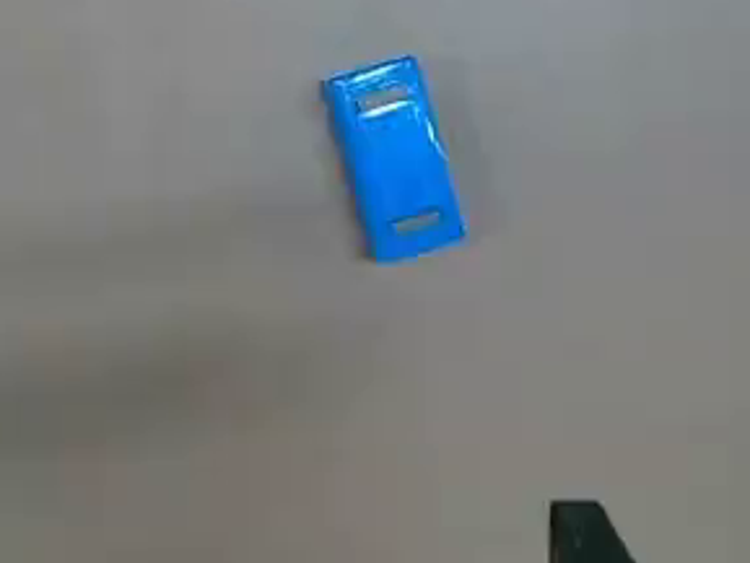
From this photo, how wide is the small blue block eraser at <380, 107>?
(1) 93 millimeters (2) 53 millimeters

2

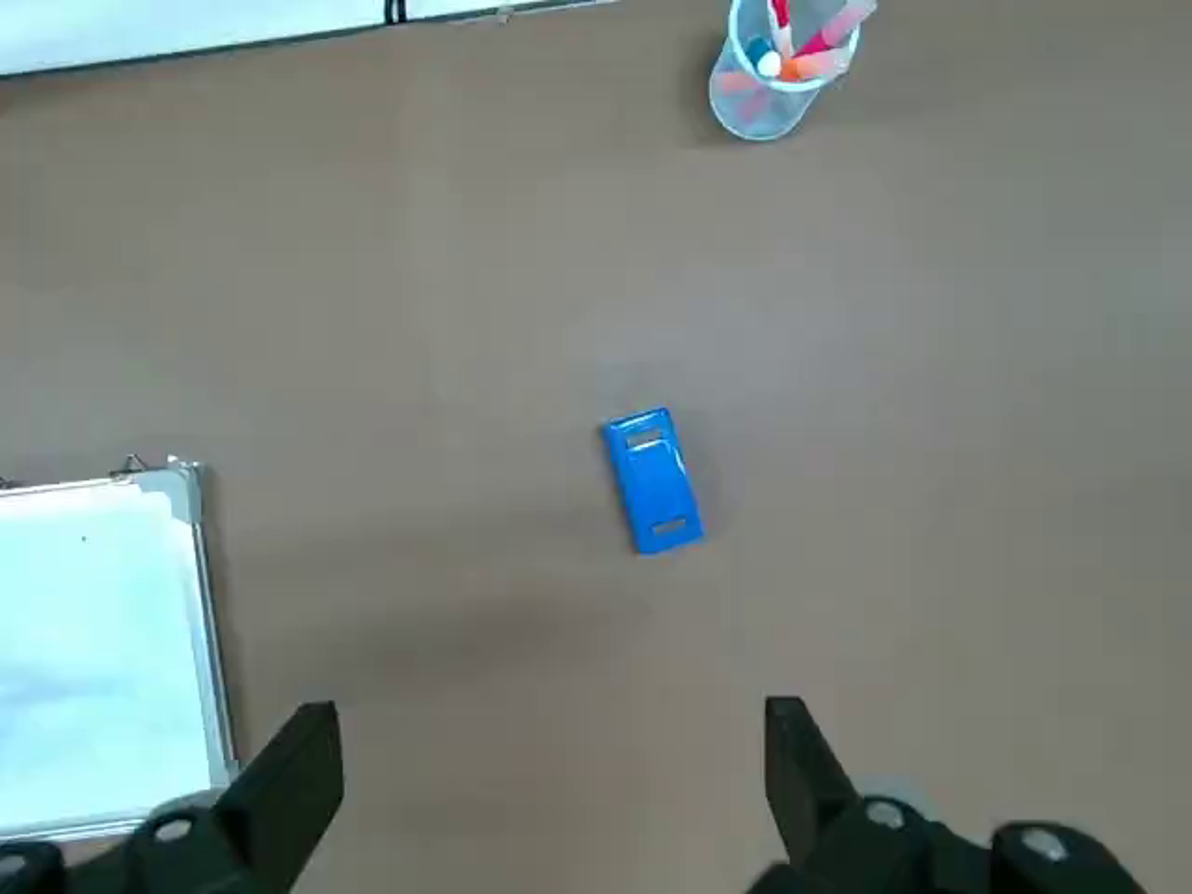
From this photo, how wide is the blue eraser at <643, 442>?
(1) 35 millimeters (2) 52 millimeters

2

